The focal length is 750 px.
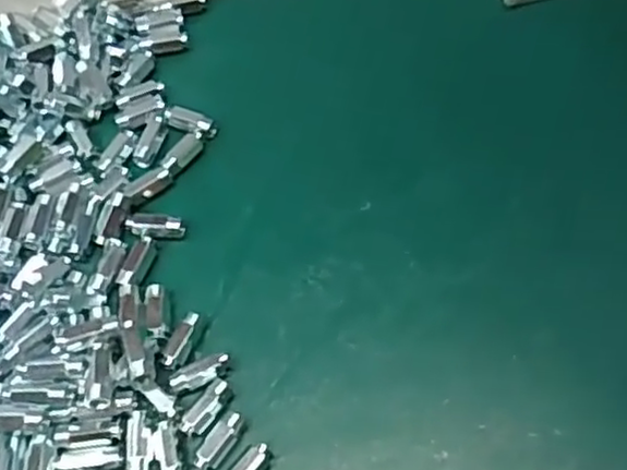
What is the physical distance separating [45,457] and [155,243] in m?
0.11

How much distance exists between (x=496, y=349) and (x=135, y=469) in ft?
0.55

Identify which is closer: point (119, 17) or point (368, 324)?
point (368, 324)

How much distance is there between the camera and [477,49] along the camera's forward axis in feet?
1.43

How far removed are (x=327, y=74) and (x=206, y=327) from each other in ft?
0.54

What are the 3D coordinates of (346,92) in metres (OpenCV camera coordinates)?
(0.019, -0.080, 0.425)

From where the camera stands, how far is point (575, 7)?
444 mm

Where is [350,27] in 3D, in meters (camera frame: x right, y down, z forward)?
(0.022, -0.123, 0.452)

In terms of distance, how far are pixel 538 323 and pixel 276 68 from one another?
8.10 inches

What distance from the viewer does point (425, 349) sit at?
1.134ft

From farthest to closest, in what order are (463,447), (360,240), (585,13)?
(585,13), (360,240), (463,447)

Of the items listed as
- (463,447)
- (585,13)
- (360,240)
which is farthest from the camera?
(585,13)

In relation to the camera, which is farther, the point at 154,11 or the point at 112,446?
the point at 154,11

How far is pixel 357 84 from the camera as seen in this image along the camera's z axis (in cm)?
42.7

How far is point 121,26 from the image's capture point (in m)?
0.44

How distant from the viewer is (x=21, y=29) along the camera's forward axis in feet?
1.41

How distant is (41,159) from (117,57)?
0.248ft

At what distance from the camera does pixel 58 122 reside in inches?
16.26

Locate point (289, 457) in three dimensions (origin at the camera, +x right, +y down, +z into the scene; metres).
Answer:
(-0.010, 0.096, 0.324)

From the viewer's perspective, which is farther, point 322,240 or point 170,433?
point 322,240

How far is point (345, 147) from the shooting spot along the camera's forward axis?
1.331 ft

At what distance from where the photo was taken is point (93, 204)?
15.03 inches

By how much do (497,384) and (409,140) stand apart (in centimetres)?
14.1
